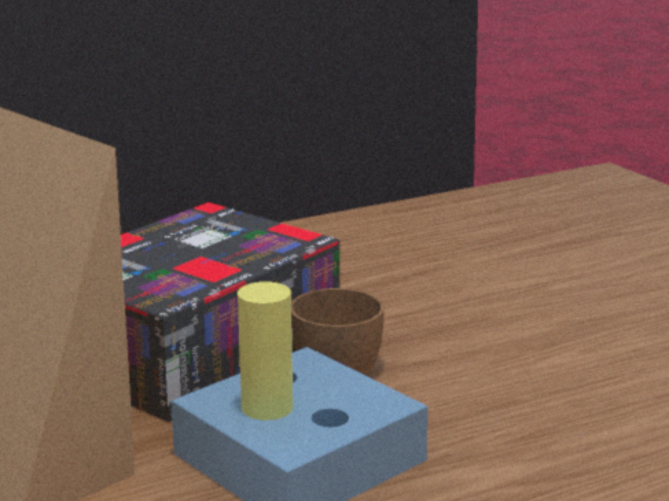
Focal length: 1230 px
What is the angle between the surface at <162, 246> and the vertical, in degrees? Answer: 90
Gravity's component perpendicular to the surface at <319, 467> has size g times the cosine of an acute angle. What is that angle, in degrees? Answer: 90
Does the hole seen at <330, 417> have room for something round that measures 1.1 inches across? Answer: no
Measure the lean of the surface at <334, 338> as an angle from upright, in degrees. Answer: 2
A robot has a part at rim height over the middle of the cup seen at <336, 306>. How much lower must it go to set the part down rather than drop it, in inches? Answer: 1.3
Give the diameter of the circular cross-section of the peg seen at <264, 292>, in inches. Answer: 1.0
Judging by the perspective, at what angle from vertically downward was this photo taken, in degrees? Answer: 69
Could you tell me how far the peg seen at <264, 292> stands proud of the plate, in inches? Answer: 2.3
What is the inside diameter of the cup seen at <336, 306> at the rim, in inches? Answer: 1.9
